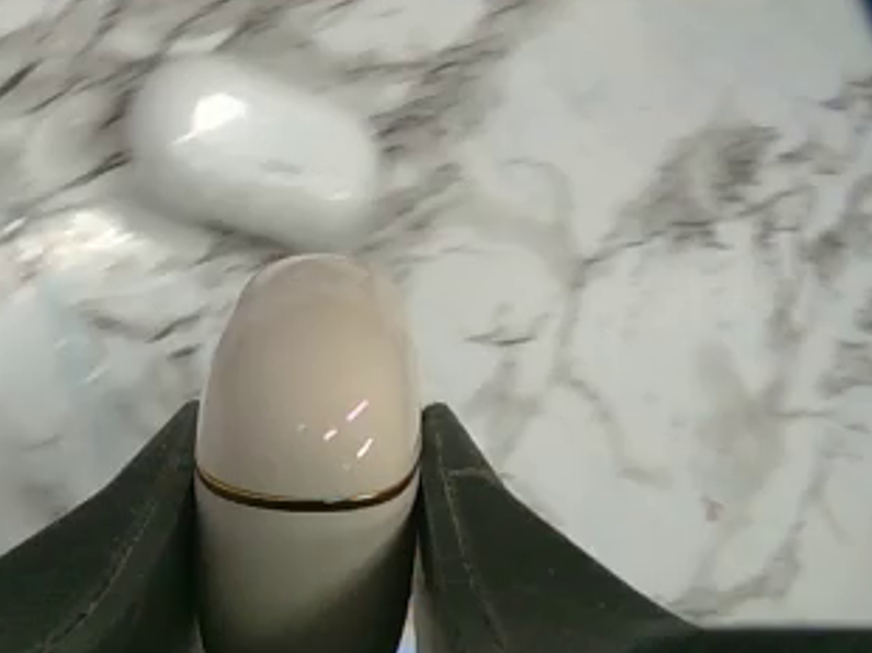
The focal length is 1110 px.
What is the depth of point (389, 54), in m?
0.32
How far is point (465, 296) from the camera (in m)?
0.32
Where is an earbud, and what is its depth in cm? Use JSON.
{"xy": [310, 403], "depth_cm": 10.3}
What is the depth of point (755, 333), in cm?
39.1
